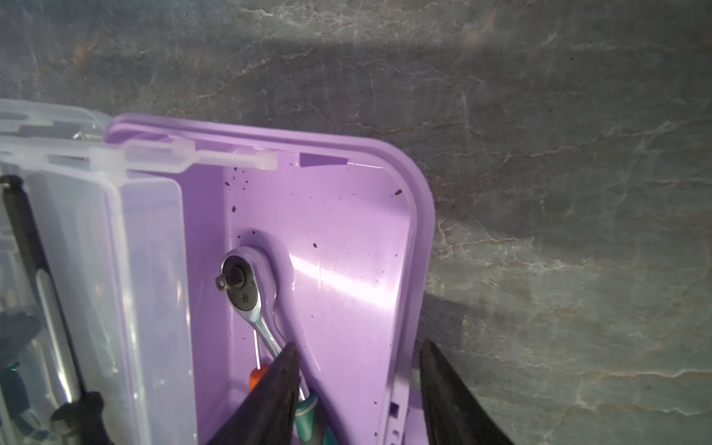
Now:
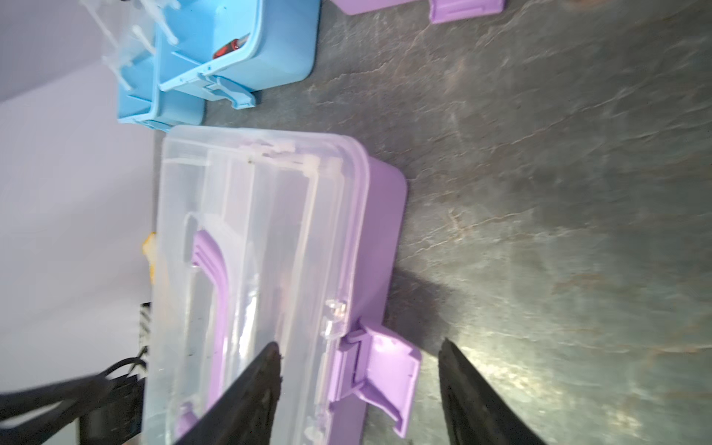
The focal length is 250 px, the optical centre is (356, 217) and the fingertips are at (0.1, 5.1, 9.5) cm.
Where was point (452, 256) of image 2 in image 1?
[433, 273]
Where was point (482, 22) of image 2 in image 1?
out of view
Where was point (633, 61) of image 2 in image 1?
[688, 91]
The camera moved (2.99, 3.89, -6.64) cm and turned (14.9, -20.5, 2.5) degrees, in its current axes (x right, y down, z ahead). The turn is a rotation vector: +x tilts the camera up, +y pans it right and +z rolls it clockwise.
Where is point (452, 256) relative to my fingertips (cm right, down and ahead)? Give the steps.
Same point in image 1: (433, 273)
Lens distortion: small
With the camera's turn undone = (433, 273) rotated by (-14.9, 20.5, -2.5) degrees = (572, 363)
Parallax in x = 572 - 452 = 120 px
Pixels from centre = 572 - 356 = 216 px
Depth = (focal length * move right - pixels from centre * move ahead) / parallax = (250 * 2.99 - 216 * (-6.64)) / 120 = (747.5 - (-1434.24)) / 120 = 2181.74 / 120 = 18.2 cm
Right of the camera = (x - centre x) * depth / focal length = (452 - 356) * 18.2 / 250 = 7.0 cm
Down from the camera = (y - centre y) * depth / focal length = (256 - 217) * 18.2 / 250 = 2.8 cm
From the fingertips = (right, down, depth) - fingertips = (7.0, 2.8, 18.2) - (0.1, 5.1, 9.5) = (6.9, -2.3, 8.7) cm
If I closed now, would that point be between the fingertips? no
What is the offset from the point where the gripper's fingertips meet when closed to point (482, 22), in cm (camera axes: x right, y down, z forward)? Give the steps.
Same point in image 1: out of view, so can't triangulate
Estimated depth: about 16.9 cm
Right of the camera: about 8.5 cm
Down from the camera: about -12.3 cm
From the fingertips = (right, down, depth) - fingertips = (8.5, -12.3, 16.9) - (0.1, 5.1, 9.5) = (8.4, -17.4, 7.4) cm
If I closed now, would that point be between the fingertips? no
